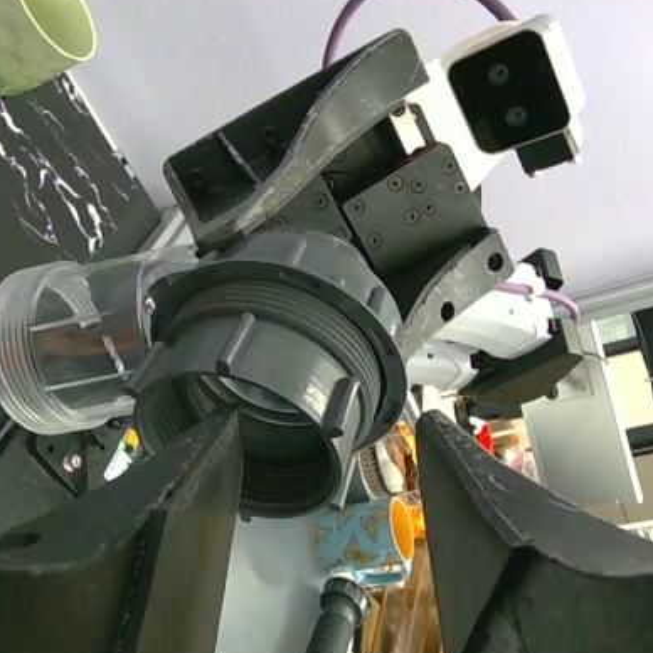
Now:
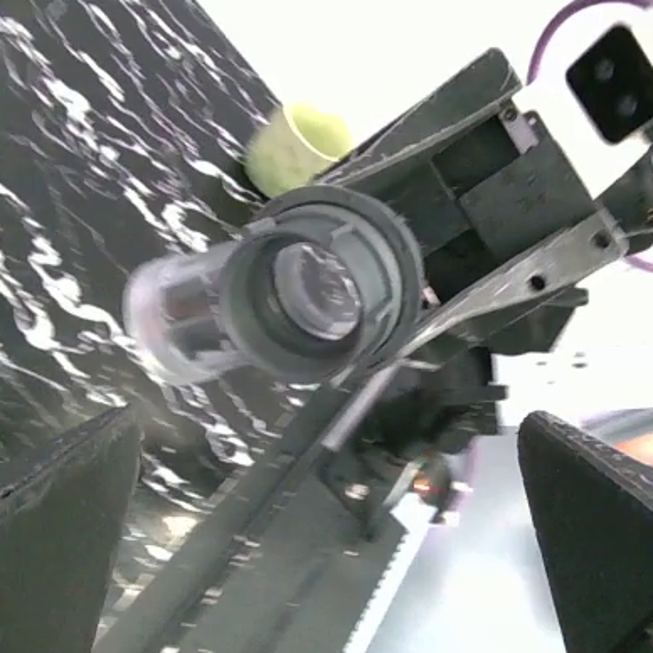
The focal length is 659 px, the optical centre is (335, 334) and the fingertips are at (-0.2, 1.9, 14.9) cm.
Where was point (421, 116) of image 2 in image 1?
[332, 108]
